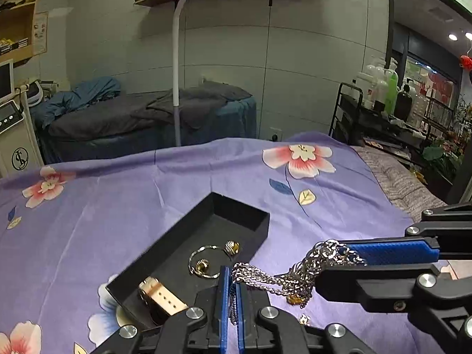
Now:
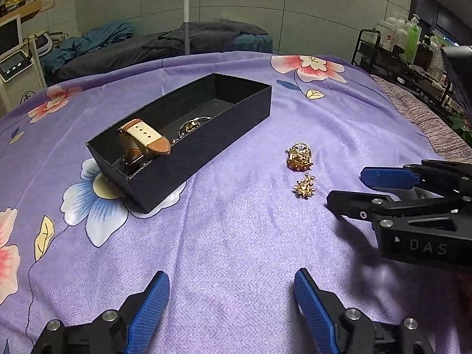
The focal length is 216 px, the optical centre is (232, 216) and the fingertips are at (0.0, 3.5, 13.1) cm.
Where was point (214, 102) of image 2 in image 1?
[214, 218]
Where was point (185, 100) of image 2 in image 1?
[187, 225]
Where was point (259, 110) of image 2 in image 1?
[258, 241]
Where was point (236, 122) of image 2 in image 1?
[240, 256]
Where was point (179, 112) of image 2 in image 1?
[182, 238]
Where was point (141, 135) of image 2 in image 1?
[166, 304]
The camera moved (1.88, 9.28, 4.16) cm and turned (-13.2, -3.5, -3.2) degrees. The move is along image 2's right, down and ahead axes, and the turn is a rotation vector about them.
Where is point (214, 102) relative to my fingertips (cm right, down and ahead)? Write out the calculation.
Match in image 1: (214, 218)
Lens distortion: too large to triangulate
Depth: about 27.9 cm
Right of the camera: about -2.5 cm
Down from the camera: about -16.4 cm
From the fingertips = (right, down, depth) - fingertips = (-2.5, -16.4, 27.9) - (0.0, 3.5, 13.1) = (-2.5, -19.9, 14.8) cm
Between the fingers? no
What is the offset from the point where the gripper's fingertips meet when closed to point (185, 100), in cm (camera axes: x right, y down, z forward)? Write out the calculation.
Match in image 1: (187, 225)
Lens distortion: too large to triangulate
Depth: about 24.3 cm
Right of the camera: about -6.0 cm
Down from the camera: about -14.8 cm
From the fingertips = (right, down, depth) - fingertips = (-6.0, -14.8, 24.3) - (0.0, 3.5, 13.1) = (-6.0, -18.3, 11.2) cm
Between the fingers? no
